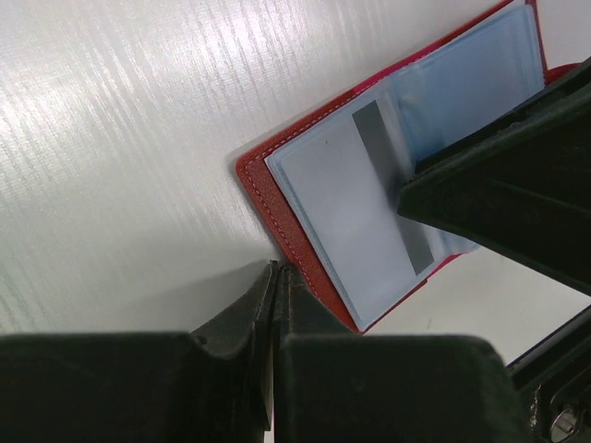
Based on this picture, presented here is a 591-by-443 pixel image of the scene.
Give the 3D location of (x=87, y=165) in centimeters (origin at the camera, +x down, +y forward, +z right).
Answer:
(-1.9, 11.5, -6.8)

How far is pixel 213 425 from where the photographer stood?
48 mm

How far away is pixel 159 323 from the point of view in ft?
0.45

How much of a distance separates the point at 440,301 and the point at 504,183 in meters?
0.10

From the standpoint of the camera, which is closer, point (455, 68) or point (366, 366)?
point (366, 366)

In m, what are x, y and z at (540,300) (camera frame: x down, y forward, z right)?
(0.049, 0.235, 0.160)

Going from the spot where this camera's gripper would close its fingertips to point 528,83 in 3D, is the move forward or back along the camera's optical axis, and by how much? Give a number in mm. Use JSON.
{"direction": "forward", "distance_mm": 22}

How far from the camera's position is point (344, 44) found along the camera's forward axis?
0.459 ft

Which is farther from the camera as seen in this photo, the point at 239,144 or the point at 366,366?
the point at 239,144

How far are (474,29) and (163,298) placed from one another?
0.566 ft

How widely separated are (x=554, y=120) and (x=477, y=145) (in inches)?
1.02

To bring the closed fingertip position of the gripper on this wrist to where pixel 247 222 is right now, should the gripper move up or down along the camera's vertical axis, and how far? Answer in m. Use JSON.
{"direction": "up", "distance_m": 0.020}

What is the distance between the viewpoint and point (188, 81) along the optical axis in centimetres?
12.1

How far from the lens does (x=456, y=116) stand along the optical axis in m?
0.16

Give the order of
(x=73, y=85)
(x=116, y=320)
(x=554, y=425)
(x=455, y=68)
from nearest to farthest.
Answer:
(x=73, y=85) → (x=116, y=320) → (x=455, y=68) → (x=554, y=425)

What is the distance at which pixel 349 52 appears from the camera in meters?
0.14

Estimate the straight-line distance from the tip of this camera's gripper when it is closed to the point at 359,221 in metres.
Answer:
0.04

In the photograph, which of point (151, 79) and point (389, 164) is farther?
point (389, 164)

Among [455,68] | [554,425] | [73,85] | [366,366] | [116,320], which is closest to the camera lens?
[366,366]

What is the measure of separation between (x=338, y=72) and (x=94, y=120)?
0.293ft

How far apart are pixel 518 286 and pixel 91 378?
0.25 m

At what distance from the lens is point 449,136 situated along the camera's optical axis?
16.0 cm

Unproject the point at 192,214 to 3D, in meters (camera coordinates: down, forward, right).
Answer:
(-0.004, 0.132, -0.039)

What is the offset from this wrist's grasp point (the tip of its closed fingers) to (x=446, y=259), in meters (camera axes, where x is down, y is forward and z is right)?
(-0.001, 0.036, 0.083)

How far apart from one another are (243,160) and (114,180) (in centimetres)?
4.4

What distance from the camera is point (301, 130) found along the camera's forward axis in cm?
13.7

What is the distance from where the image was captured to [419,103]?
0.498 ft
